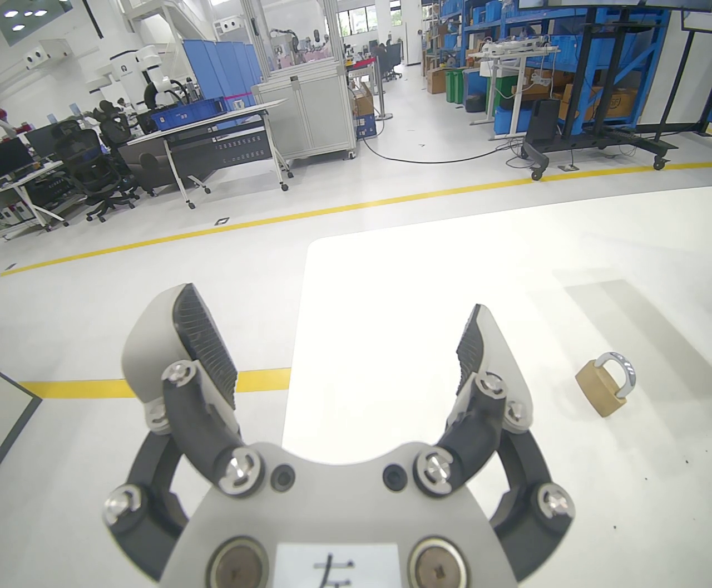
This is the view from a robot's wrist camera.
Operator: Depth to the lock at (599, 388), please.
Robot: approx. 239 mm
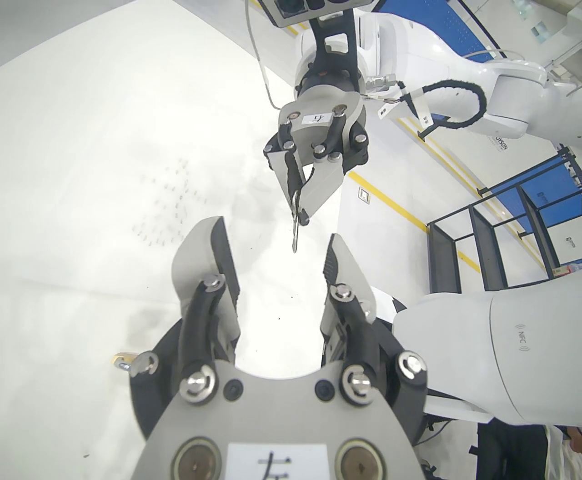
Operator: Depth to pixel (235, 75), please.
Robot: approx. 474 mm
